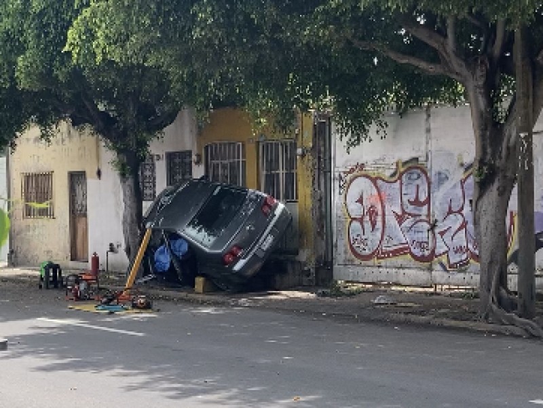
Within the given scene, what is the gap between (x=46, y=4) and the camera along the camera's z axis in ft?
52.3

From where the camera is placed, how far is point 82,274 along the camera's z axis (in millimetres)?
17297

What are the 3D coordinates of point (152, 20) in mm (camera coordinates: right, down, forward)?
(-1703, -2625, 12383)

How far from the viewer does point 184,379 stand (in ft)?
28.1

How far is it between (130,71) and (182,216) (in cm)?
299

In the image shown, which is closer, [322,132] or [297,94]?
[297,94]

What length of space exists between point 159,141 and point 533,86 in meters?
11.8

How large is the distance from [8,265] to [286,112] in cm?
1466

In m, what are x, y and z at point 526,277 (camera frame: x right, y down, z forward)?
(3.51, 1.01, 11.93)

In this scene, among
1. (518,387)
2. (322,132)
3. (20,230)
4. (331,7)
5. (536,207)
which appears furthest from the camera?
(20,230)

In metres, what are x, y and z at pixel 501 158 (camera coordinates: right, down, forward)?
(3.22, -0.64, 12.10)

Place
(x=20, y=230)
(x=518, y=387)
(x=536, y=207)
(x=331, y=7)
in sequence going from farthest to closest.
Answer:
(x=20, y=230) → (x=536, y=207) → (x=331, y=7) → (x=518, y=387)

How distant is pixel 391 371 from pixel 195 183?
996 cm

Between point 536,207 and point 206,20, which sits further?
point 536,207

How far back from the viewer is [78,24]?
14398 millimetres

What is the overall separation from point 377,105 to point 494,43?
2.91m

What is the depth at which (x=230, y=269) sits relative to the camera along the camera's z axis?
16.5 meters

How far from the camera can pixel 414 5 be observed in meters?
11.4

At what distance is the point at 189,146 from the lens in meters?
21.0

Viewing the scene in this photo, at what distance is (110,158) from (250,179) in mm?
5312

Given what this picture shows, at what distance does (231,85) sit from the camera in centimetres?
1520

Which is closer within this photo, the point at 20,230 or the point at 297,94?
the point at 297,94

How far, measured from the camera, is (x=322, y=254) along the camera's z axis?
18.0 meters
